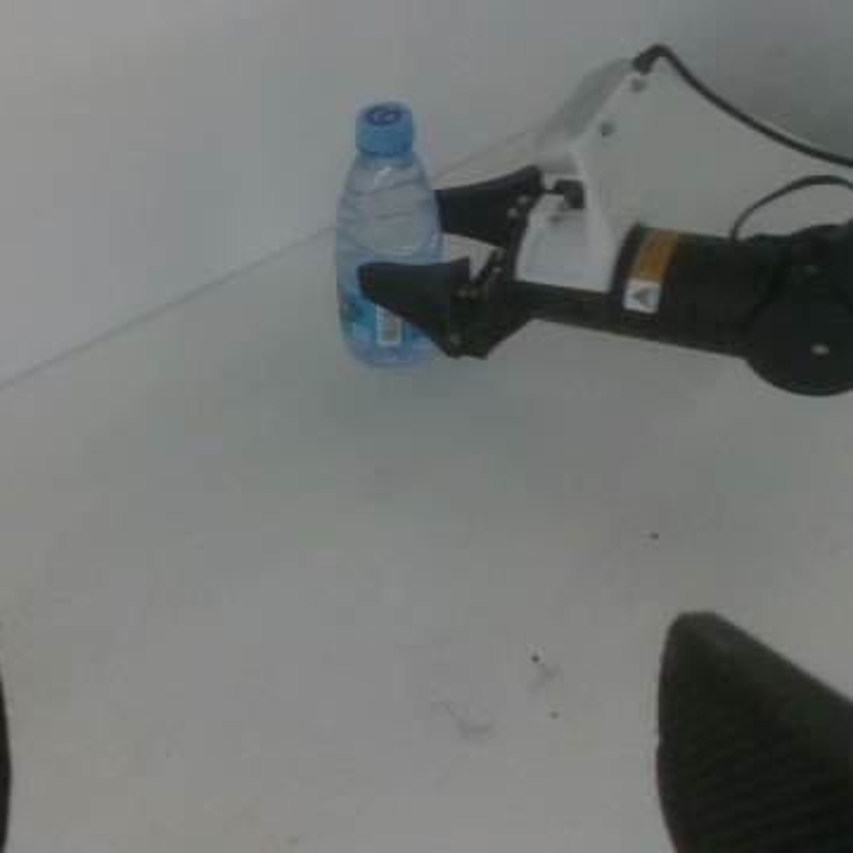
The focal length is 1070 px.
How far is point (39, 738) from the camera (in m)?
0.529
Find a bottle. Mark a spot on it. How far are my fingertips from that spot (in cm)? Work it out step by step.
Where the fingertips would meet: at (334, 707), depth ≈ 11.9 cm
Bottle: at (385, 212), depth ≈ 60.4 cm
Ahead = object depth - fingertip depth = 60.4 - 11.9 = 48.5 cm
Right of the fingertips ≈ 4.4 cm
Down from the fingertips ≈ -15.2 cm
Straight-line distance = √(ahead² + right² + down²) = √(48.5² + 4.4² + (-15.2)²) = 51.0 cm
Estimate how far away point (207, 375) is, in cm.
69.8
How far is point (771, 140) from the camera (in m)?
0.803
